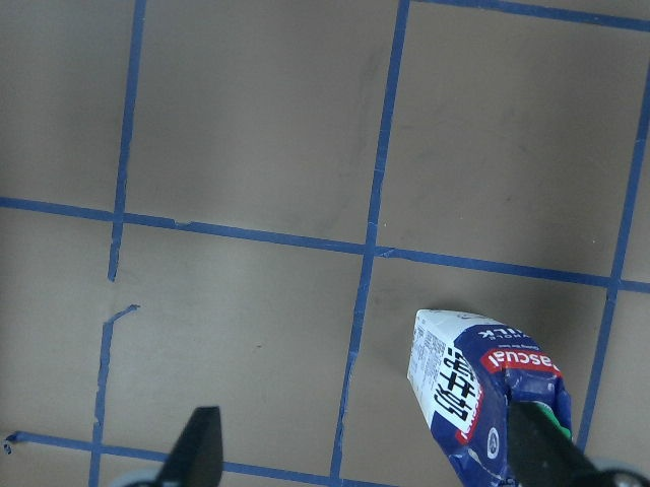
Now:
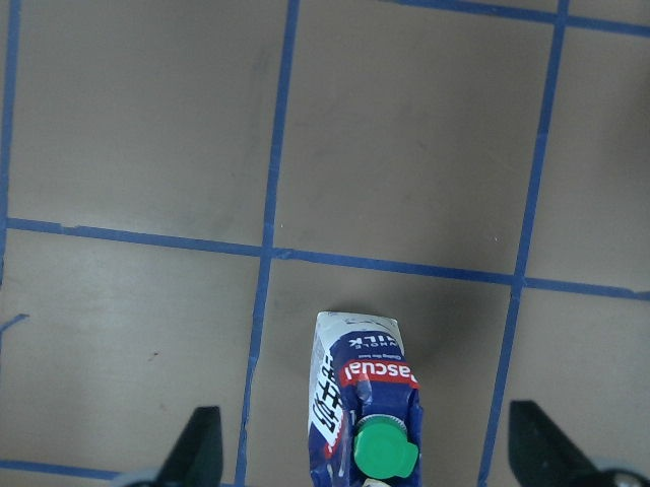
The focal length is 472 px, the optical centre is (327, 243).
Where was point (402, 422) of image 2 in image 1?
[550, 408]
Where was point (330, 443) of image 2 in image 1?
[463, 430]
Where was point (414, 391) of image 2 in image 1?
[559, 379]
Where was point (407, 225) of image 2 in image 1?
[507, 226]
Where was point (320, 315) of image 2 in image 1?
[420, 312]
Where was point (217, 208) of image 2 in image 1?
[324, 207]
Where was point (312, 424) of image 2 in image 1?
[435, 413]
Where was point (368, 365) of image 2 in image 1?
[511, 354]
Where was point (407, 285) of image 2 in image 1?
[505, 285]
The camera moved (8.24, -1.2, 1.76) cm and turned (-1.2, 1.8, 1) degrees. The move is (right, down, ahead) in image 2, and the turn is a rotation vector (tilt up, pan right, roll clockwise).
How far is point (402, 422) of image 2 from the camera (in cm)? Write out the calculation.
Same point in image 1: (550, 408)
Lens distortion: small
With the camera's turn undone = (550, 408) rotated by (1.2, -1.8, -1) degrees = (533, 391)
Shift in x = 533 − 402 = 131 px
Pixels from centre = 533 − 327 = 206 px
Depth = (focal length × move right − pixels from centre × move ahead) / shift = (472 × 8.24 − 206 × 1.76) / 131 = (3889.28 − 362.56) / 131 = 3526.72 / 131 = 26.9 cm
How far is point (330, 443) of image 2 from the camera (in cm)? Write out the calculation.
Same point in image 1: (463, 430)
Lens distortion: small
With the camera's turn undone = (463, 430) rotated by (1.2, -1.8, -1) degrees = (449, 415)
Shift in x = 449 − 330 = 119 px
Pixels from centre = 449 − 327 = 122 px
Depth = (focal length × move right − pixels from centre × move ahead) / shift = (472 × 8.24 − 122 × 1.76) / 119 = (3889.28 − 214.72) / 119 = 3674.56 / 119 = 30.9 cm
